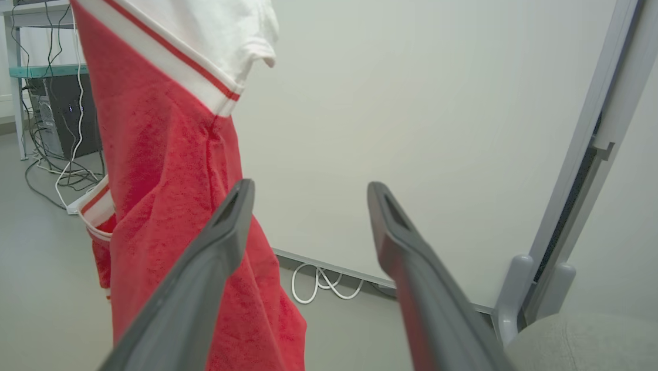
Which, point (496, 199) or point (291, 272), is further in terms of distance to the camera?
point (291, 272)

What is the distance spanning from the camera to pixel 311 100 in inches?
25.62

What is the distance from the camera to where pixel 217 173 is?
0.130m

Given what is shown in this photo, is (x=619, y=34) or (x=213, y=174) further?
(x=619, y=34)

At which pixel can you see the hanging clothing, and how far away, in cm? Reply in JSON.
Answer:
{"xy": [168, 159], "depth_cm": 11.9}

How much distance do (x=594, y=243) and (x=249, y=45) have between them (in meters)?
0.752

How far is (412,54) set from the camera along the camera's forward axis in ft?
1.821

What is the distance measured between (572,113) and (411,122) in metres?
0.278

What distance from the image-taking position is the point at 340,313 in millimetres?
761

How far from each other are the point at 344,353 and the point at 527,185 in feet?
1.730

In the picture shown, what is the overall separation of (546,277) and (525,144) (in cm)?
30.8

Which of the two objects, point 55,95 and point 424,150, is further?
point 55,95

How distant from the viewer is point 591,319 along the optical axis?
364 millimetres

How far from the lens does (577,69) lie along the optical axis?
488mm

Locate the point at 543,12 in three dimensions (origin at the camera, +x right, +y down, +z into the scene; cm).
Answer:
(35.8, -28.9, 47.0)

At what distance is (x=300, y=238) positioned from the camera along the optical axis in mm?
809

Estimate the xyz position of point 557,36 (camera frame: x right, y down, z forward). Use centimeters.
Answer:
(38.5, -25.0, 47.8)

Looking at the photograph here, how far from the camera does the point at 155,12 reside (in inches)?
4.05
